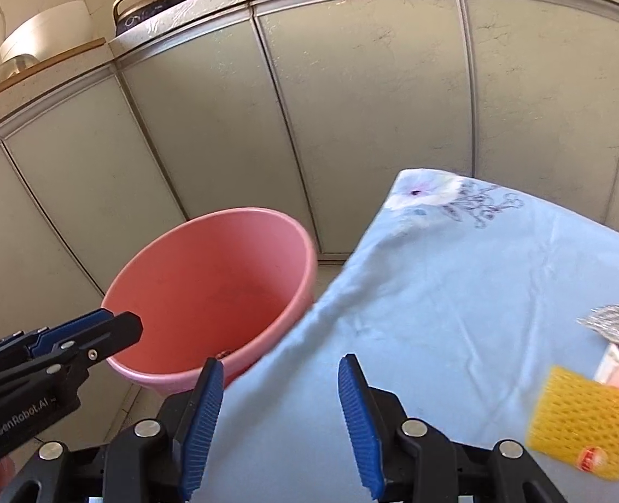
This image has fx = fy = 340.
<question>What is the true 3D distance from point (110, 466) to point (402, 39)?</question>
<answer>0.676 m</answer>
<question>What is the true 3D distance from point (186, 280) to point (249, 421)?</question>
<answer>0.252 m</answer>
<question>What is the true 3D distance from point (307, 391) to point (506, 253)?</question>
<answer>0.196 m</answer>
